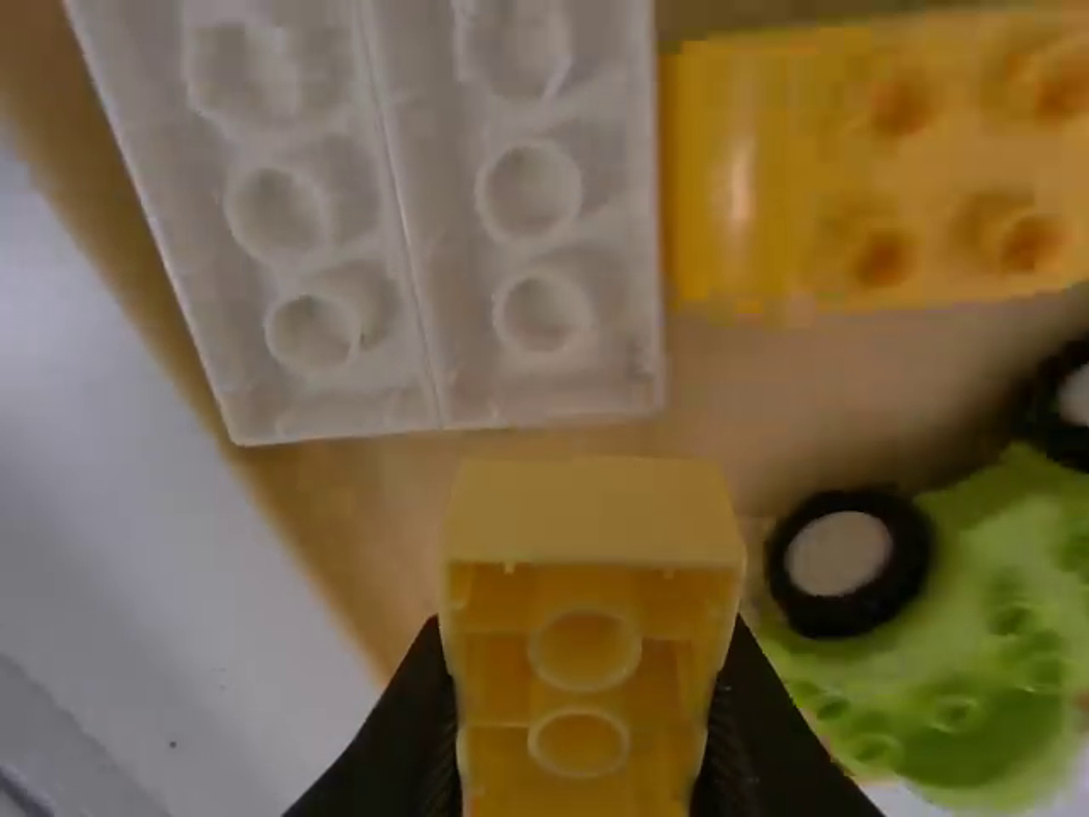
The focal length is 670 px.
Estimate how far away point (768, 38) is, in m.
0.07
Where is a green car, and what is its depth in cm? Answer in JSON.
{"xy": [924, 622], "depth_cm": 10.8}
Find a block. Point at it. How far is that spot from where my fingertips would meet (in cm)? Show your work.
Where the fingertips would meet: at (562, 656), depth ≈ 9.5 cm
Block: at (596, 571), depth ≈ 6.8 cm
Forward = object depth − fingertip depth = 6.8 − 9.5 = -2.7 cm
Right of the fingertips ≈ 0.3 cm
Down from the fingertips ≈ -1.9 cm
Straight-line distance = √(forward² + right² + down²) = √((-2.7)² + 0.3² + (-1.9)²) = 3.3 cm
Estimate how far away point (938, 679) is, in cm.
11.6
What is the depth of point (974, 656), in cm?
11.3
